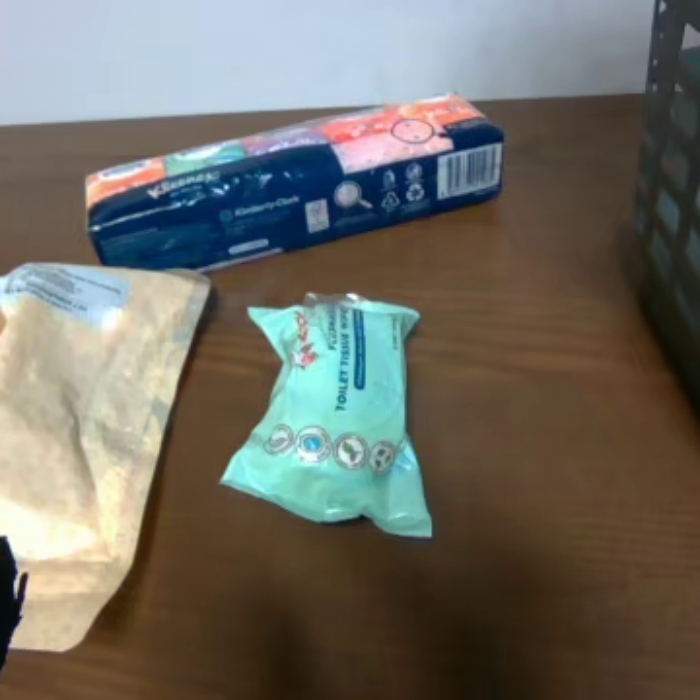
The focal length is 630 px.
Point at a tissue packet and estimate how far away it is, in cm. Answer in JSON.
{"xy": [228, 203], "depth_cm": 38.4}
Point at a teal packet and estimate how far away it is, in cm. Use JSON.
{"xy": [327, 463], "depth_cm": 24.7}
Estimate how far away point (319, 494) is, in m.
0.246
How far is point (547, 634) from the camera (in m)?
0.222
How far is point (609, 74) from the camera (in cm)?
54.7
